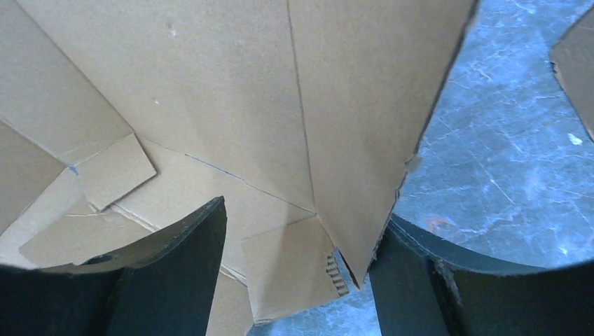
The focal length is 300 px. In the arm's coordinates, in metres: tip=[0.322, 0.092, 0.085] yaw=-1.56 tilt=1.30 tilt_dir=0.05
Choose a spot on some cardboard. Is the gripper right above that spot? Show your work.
Cardboard: pixel (572, 54)
Where the gripper would land: (303, 228)
Gap right in the picture ≈ 0.204 m
Gap up in the picture ≈ 0.127 m
Picture right, in the arm's axes = (cos(yaw), sin(yaw)) = (cos(-1.56), sin(-1.56)) = (0.011, -1.000)
Picture up, in the arm's axes = (-sin(yaw), cos(yaw)) = (1.000, 0.011)
Move = gap right × picture right + gap up × picture up = 0.204 × (0.011, -1.000) + 0.127 × (1.000, 0.011) = (0.129, -0.203) m
Goal = tip + move = (0.322, 0.092) + (0.129, -0.203) = (0.451, -0.111) m
Length of the move = √(0.129² + (-0.203)²) = 0.241 m
Lined up (within 0.02 m)? 0.241 ≥ 0.02, so no
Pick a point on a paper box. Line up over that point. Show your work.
Paper box: pixel (180, 101)
Where the gripper would land: (303, 228)
Gap right in the picture ≈ -0.063 m
Gap up in the picture ≈ 0.059 m
Picture right, in the arm's axes = (cos(yaw), sin(yaw)) = (cos(-1.56), sin(-1.56)) = (0.011, -1.000)
Picture up, in the arm's axes = (-sin(yaw), cos(yaw)) = (1.000, 0.011)
Move = gap right × picture right + gap up × picture up = -0.063 × (0.011, -1.000) + 0.059 × (1.000, 0.011) = (0.058, 0.064) m
Goal = tip + move = (0.322, 0.092) + (0.058, 0.064) = (0.380, 0.156) m
Length of the move = √(0.058² + 0.064²) = 0.086 m
Lined up already (within 0.02 m)? 0.086 ≥ 0.02, so no
